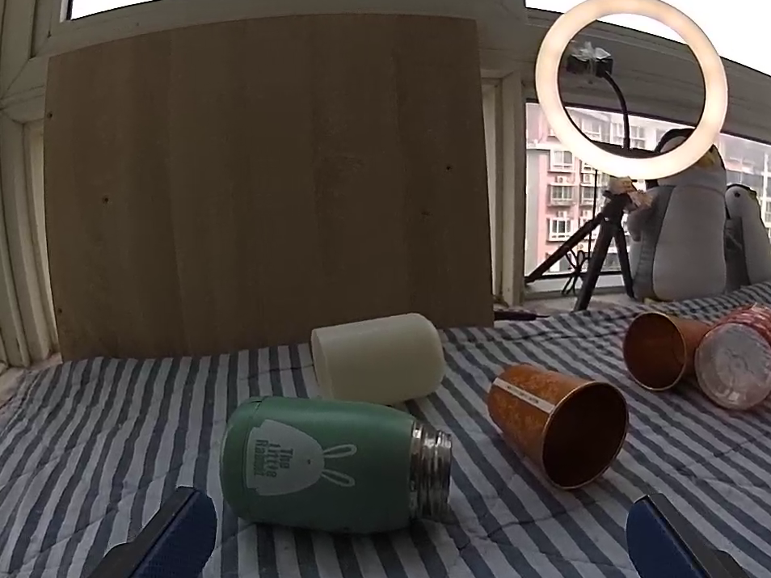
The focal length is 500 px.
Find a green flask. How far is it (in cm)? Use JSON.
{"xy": [301, 462], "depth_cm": 24.4}
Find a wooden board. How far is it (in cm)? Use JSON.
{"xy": [251, 181], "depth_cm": 51.5}
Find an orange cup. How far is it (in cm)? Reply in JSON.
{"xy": [566, 436], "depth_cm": 32.6}
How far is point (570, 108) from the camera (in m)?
0.622
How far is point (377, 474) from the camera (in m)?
0.245
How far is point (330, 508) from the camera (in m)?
0.245
